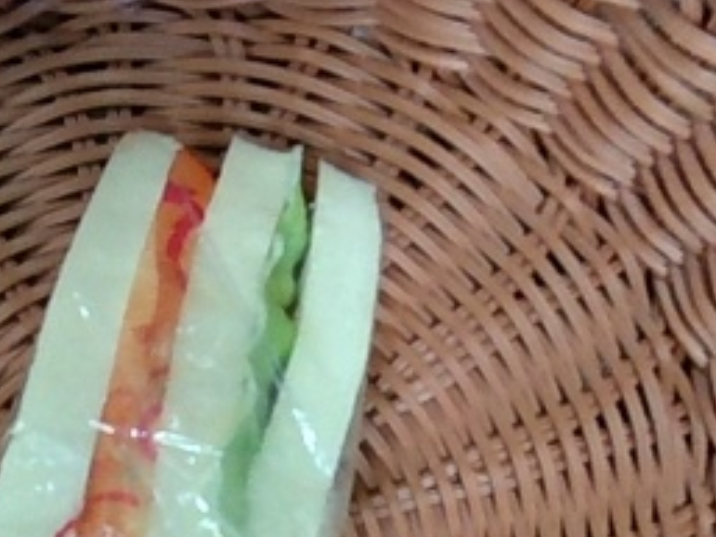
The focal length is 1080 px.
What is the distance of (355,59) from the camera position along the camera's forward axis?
20.7cm

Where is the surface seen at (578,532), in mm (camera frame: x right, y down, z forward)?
(43, 52, 211)

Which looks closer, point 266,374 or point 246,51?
point 266,374

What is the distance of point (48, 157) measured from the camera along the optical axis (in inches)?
8.20

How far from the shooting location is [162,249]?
170mm

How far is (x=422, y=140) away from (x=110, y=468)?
0.09 metres

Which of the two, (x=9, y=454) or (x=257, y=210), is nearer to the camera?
(x=9, y=454)

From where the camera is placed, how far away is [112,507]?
0.14 m

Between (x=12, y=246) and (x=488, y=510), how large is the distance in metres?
0.11

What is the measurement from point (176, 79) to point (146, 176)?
0.03 meters

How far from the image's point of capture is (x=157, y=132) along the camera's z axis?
20.5 cm

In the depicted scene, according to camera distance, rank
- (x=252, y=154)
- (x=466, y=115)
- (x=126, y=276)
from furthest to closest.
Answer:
(x=466, y=115) > (x=252, y=154) > (x=126, y=276)

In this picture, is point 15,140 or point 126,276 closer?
point 126,276

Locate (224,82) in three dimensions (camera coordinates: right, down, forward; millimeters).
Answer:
(-25, -34, 207)

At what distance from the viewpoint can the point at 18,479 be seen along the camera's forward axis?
0.14m

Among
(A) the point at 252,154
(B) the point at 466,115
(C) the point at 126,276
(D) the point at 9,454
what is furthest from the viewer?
(B) the point at 466,115

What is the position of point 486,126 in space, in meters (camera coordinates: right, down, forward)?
(0.023, -0.026, 0.209)

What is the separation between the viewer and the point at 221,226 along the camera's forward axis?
175mm

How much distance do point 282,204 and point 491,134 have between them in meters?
0.05

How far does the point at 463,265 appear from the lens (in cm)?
20.7

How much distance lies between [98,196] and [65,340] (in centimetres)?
3.2

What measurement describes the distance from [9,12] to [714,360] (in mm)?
145

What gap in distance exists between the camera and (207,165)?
0.19 metres
